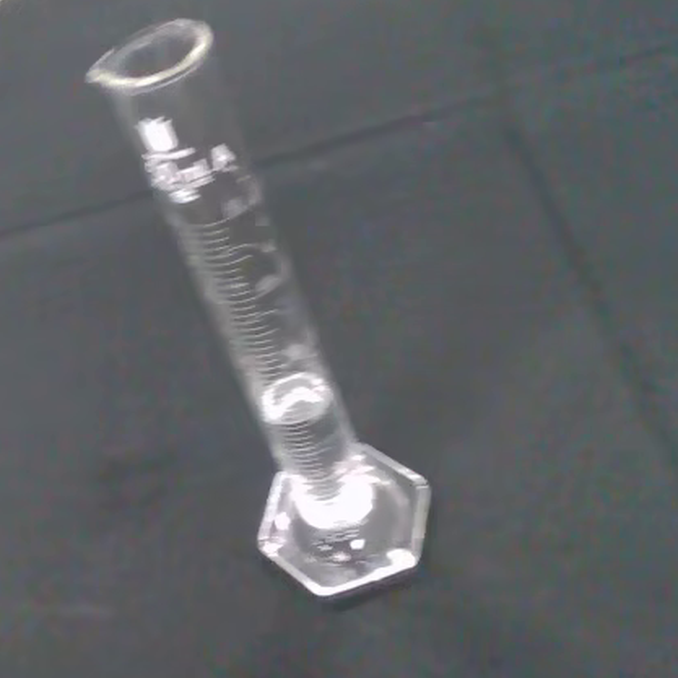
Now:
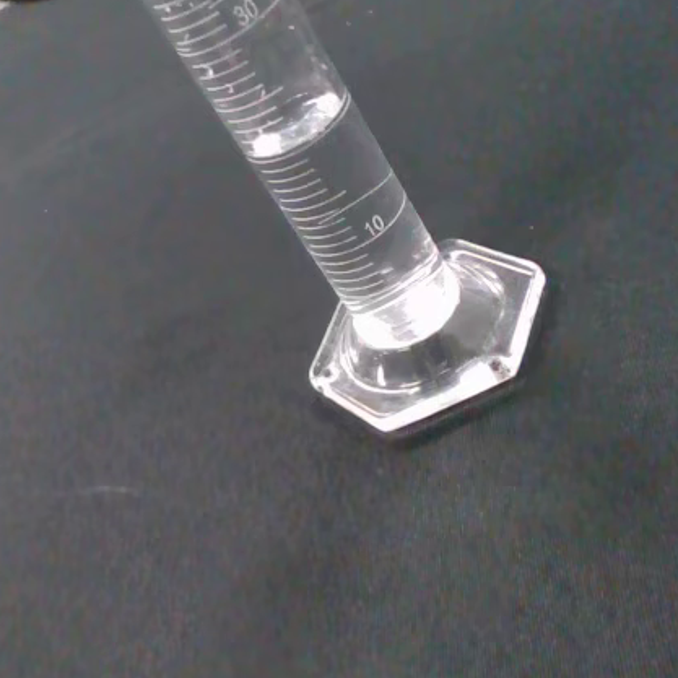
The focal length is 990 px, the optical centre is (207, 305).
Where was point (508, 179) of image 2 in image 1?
[401, 392]
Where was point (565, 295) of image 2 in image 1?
[446, 504]
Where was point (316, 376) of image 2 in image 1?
[264, 540]
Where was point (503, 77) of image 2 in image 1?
[392, 295]
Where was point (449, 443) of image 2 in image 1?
[370, 611]
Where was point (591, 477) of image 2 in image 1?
[469, 652]
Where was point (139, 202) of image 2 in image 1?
[76, 330]
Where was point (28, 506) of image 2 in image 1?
[11, 618]
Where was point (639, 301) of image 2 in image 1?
[498, 519]
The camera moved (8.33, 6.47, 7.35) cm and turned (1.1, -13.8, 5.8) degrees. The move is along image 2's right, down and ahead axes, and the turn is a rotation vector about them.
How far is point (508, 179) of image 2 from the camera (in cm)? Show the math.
Same point in image 1: (401, 392)
Lens distortion: small
Corrected for the turn = (401, 392) rotated by (-1.1, 13.8, -5.8) degrees = (676, 385)
Parallax in y = 385 - 179 = 206 px
Pixels from centre = 385 - 305 = 80 px
Depth = (focal length * move down - pixels from centre * move ahead) / parallax = (990 * 6.47 - 80 * 7.35) / 206 = (6405.3 - 588) / 206 = 5817.3 / 206 = 28.2 cm
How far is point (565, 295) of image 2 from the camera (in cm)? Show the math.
Same point in image 1: (446, 504)
Lens distortion: small
Corrected for the turn = (446, 504) rotated by (-1.1, 13.8, -5.8) degrees = (744, 504)
Parallax in y = 504 - 295 = 209 px
Pixels from centre = 504 - 305 = 199 px
Depth = (focal length * move down - pixels from centre * move ahead) / parallax = (990 * 6.47 - 199 * 7.35) / 209 = (6405.3 - 1462.65) / 209 = 4942.65 / 209 = 23.6 cm
